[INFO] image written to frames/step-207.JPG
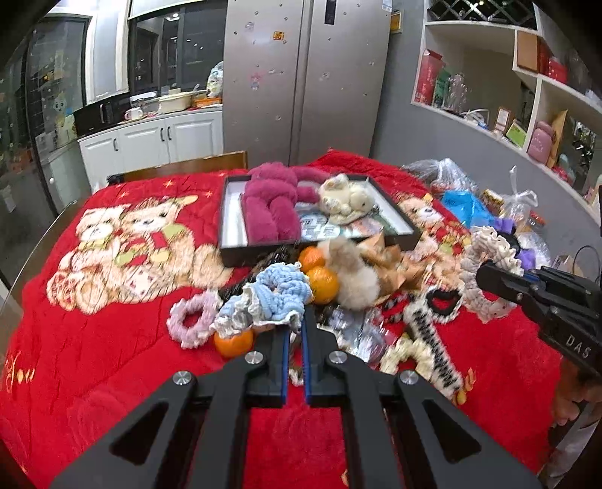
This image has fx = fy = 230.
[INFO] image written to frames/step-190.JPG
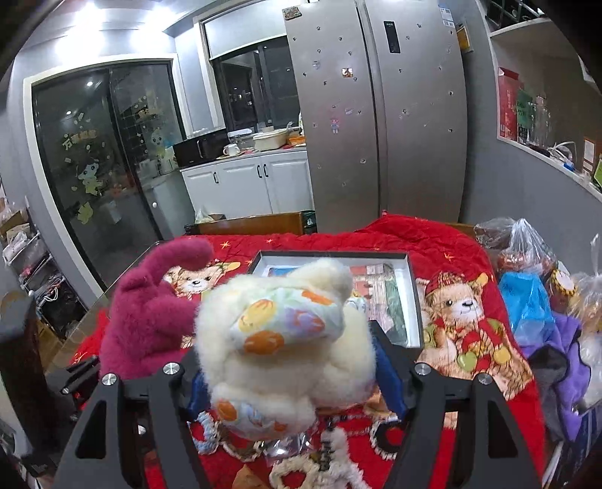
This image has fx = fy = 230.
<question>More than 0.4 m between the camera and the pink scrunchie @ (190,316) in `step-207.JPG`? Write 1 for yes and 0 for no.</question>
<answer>0</answer>
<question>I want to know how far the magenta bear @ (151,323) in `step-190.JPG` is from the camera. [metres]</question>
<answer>approx. 0.119 m</answer>
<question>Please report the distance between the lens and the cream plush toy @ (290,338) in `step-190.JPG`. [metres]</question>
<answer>approx. 0.068 m</answer>
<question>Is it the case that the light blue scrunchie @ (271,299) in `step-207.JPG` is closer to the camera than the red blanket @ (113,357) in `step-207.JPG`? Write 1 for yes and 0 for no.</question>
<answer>1</answer>
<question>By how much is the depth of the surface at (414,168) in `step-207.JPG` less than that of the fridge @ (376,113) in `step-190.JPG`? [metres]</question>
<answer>0.238 m</answer>
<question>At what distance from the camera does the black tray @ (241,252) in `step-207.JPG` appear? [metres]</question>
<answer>approx. 0.287 m</answer>
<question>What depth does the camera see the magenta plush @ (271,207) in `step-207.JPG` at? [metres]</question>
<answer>approx. 0.329 m</answer>
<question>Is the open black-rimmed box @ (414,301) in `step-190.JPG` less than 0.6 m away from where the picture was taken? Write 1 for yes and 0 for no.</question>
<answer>1</answer>
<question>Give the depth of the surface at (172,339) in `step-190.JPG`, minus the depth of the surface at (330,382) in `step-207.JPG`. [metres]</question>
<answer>0.057 m</answer>
